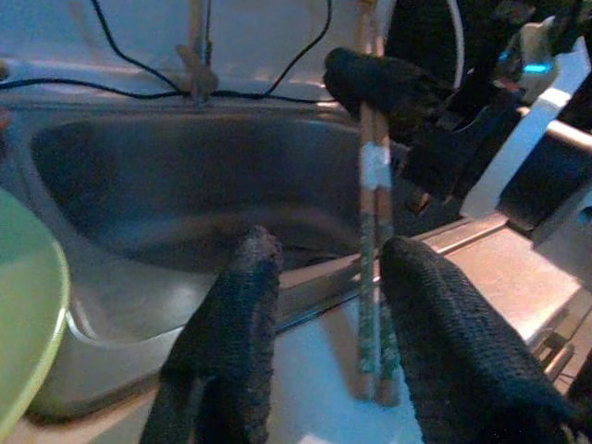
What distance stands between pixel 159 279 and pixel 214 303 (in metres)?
0.13

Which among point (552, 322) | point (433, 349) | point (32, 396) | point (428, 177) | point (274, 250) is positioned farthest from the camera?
point (552, 322)

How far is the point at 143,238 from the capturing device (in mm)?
491

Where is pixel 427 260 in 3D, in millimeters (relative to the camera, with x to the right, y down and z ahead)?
(28, 8, 79)

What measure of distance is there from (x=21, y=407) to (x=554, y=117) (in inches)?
7.95

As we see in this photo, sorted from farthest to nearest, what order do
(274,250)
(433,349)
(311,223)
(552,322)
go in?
(311,223) → (552,322) → (274,250) → (433,349)

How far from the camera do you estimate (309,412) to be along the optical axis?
0.14m

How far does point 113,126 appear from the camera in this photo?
42.8 cm

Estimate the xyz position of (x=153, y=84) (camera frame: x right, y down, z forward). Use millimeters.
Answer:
(-201, -192, 514)

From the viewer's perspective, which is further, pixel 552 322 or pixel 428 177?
pixel 552 322

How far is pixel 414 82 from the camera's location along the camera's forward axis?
164 millimetres

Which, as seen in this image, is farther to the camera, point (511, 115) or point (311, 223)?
point (311, 223)

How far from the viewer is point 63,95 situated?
1.464 feet

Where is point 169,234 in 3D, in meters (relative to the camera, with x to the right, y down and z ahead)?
(-0.177, 0.015, 0.515)

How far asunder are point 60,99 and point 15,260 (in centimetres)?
35.0

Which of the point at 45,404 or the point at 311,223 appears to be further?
the point at 311,223

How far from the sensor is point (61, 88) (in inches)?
17.69

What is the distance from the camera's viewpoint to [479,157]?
0.472 ft

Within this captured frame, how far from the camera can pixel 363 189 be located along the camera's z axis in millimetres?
168

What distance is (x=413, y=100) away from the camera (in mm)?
162

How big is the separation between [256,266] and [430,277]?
1.41 inches

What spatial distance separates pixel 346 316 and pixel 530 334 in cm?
10.8
